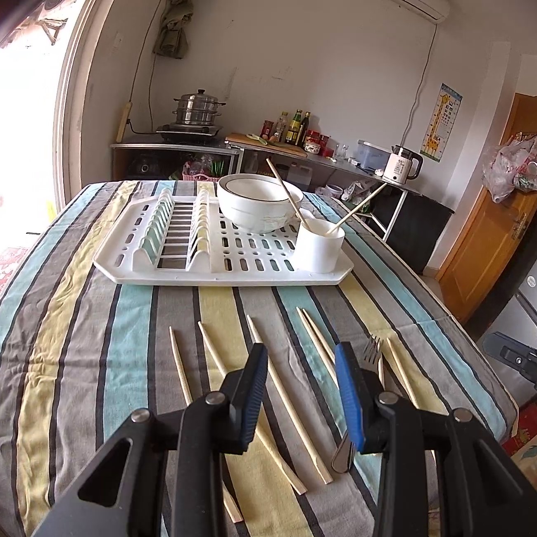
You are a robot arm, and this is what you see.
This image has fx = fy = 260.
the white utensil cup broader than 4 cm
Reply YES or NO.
YES
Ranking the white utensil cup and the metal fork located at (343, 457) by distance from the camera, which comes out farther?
white utensil cup
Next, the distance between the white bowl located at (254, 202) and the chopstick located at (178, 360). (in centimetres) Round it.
25
